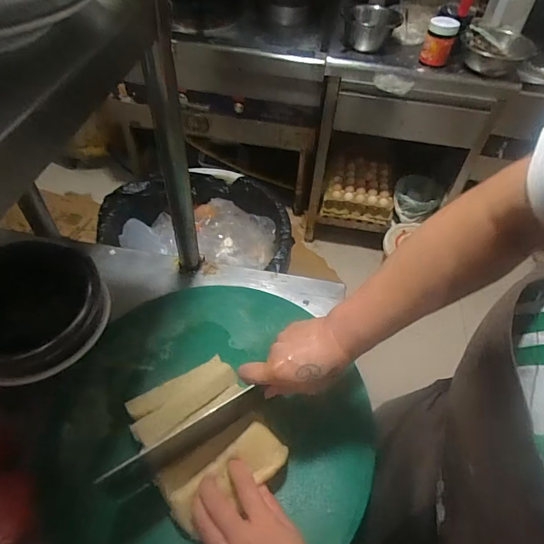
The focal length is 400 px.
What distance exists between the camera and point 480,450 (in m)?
0.22

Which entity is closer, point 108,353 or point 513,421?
point 513,421

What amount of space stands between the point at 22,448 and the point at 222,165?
1740 millimetres

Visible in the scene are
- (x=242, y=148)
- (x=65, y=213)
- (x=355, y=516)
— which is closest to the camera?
(x=355, y=516)

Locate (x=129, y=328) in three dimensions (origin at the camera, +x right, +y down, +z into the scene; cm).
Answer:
(-21.4, 8.4, 61.5)

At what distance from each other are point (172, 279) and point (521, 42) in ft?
4.14

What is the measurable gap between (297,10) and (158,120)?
162.9 cm

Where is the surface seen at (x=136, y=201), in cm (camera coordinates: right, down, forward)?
(-39.6, -20.8, 118.4)

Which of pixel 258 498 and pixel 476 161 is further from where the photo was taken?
pixel 476 161

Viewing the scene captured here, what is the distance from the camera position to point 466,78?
4.176ft

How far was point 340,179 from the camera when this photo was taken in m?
1.80

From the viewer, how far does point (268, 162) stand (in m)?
2.01

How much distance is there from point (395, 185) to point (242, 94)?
0.79m

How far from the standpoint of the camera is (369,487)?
0.49m

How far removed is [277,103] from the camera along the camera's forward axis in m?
1.65

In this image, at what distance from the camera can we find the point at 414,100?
133.7 cm

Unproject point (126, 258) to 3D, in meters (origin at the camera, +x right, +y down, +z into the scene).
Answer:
(-0.275, -0.027, 0.770)

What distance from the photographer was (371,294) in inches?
15.84

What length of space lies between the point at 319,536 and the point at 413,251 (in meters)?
0.33

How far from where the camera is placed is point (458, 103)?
1335 millimetres

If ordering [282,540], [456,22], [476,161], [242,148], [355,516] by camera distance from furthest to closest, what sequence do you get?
[242,148]
[476,161]
[456,22]
[355,516]
[282,540]

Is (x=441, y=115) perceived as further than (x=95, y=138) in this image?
No

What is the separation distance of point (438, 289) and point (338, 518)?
11.57 inches
